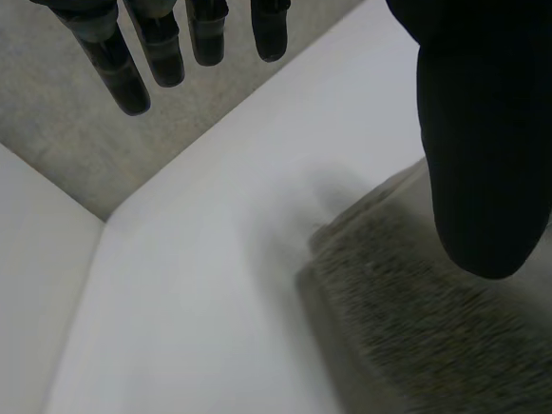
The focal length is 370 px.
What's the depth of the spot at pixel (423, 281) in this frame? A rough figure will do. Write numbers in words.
One hundred seventy-five millimetres.
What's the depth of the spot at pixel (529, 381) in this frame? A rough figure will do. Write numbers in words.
One hundred twenty-five millimetres.
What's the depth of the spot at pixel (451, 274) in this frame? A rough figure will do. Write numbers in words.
One hundred sixty-eight millimetres.
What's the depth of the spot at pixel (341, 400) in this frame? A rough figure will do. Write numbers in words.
One hundred sixty-one millimetres.
